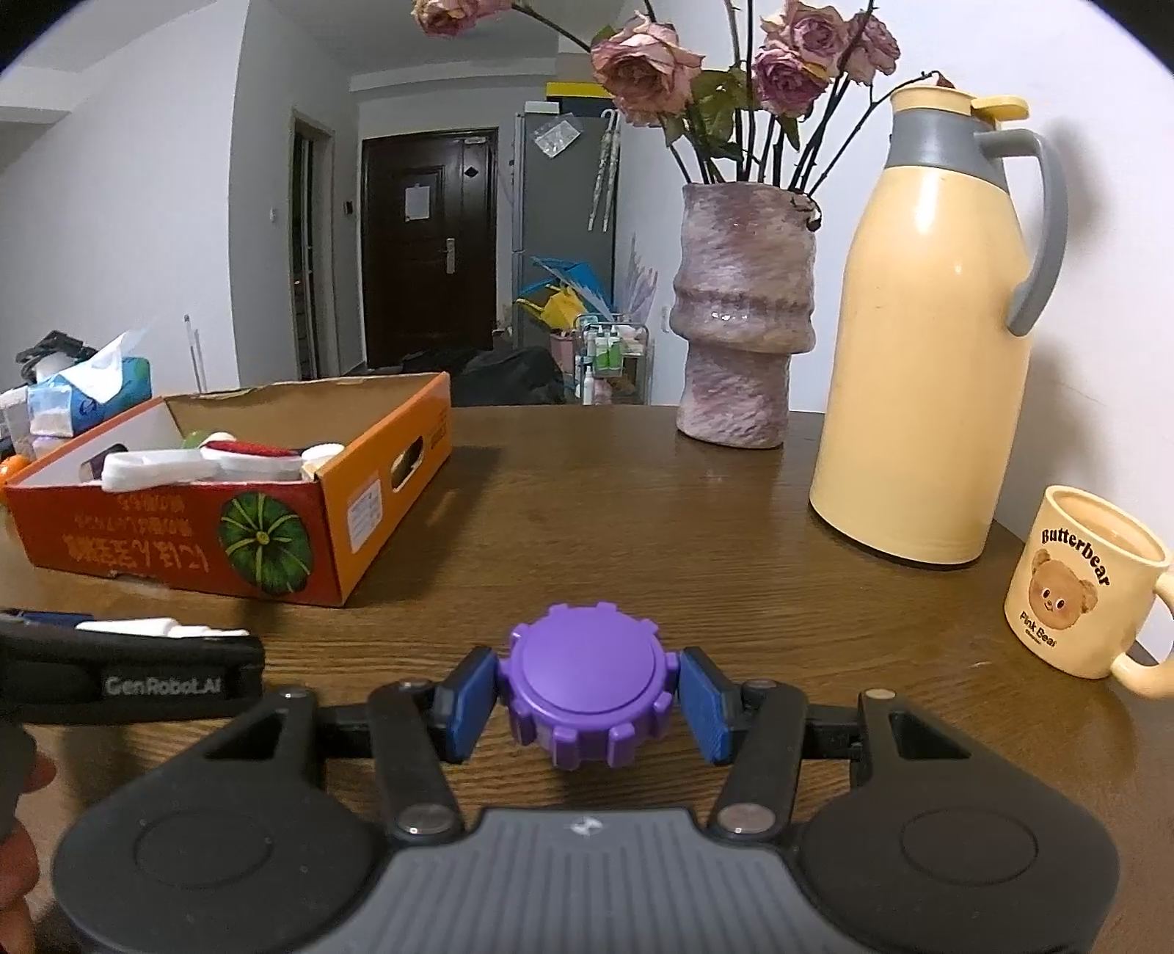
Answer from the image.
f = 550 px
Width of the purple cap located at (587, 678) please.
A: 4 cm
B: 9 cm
A
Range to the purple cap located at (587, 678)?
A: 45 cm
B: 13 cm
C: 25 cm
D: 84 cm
B
